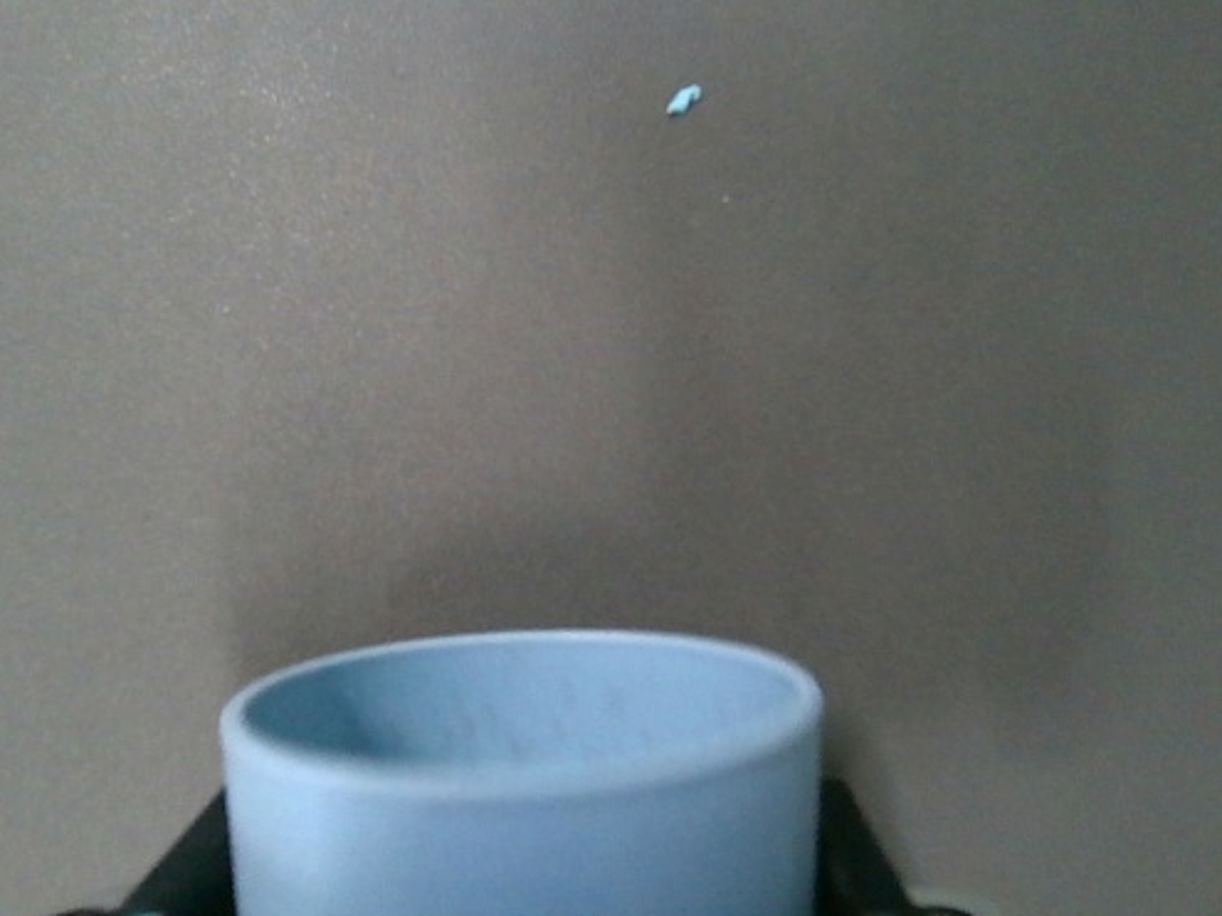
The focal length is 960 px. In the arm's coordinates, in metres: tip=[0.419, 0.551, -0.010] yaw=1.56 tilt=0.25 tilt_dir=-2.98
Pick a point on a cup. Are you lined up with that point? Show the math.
Cup: pixel (527, 877)
Going straight down, the gripper lands at: (519, 830)
Offset right in the picture ~ 0.008 m
Offset up in the picture ~ 0.008 m, ignoring height (the point only appears below the landing spot because of the viewpoint)
Picture right, in the arm's axes = (cos(yaw), sin(yaw)) = (cos(1.56), sin(1.56)) = (0.011, 1.000)
Picture up, in the arm's axes = (-sin(yaw), cos(yaw)) = (-1.000, 0.011)
Move = offset right * picture right + offset up * picture up = 0.008 * (0.011, 1.000) + 0.008 * (-1.000, 0.011) = (-0.008, 0.008) m
New position = tip + move = (0.419, 0.551) + (-0.008, 0.008) = (0.411, 0.559) m
Distance to move = sqrt((-0.008)**2 + 0.008**2) = 0.011 m
Lined up (within 0.02 m)? 0.011 < 0.02, so yes
